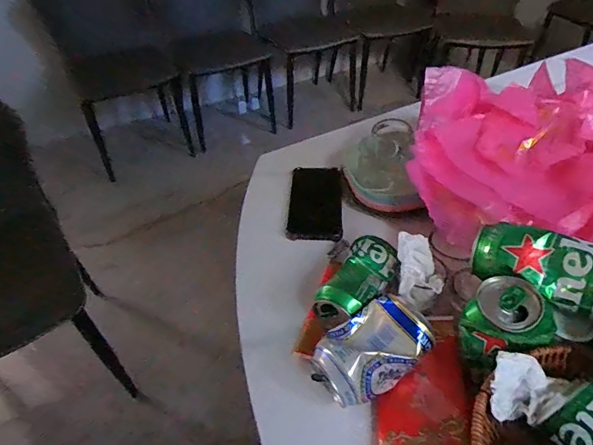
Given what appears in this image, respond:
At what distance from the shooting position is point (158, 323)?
1.357 metres

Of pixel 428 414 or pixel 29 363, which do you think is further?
pixel 29 363

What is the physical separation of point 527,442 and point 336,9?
2.535 m

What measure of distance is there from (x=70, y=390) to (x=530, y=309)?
142.9 cm

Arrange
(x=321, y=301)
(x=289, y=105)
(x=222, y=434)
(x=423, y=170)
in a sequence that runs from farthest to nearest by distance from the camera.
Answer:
(x=289, y=105) → (x=222, y=434) → (x=423, y=170) → (x=321, y=301)

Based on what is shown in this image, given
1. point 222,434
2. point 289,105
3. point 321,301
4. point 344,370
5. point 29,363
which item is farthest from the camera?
point 289,105

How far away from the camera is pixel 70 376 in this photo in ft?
4.378

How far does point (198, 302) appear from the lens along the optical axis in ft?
4.594

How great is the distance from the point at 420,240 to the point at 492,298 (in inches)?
3.85

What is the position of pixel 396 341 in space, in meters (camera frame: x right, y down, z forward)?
(0.093, 0.110, 0.378)

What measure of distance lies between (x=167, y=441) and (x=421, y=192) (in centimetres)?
106.0

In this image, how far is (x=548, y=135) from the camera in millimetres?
487

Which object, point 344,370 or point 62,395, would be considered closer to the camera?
point 344,370

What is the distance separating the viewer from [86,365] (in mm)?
1339

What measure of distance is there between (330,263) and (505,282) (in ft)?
0.722

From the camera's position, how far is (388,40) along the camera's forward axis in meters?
2.659

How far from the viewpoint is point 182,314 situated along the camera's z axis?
138.7cm

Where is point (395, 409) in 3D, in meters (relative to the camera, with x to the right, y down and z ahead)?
(0.091, 0.172, 0.376)

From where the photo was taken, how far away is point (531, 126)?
1.645 feet

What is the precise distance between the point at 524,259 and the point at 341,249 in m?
0.233

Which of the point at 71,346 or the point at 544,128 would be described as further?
the point at 71,346

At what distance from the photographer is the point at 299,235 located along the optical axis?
562 millimetres

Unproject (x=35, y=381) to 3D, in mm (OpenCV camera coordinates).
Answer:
(-827, 504, 1297)
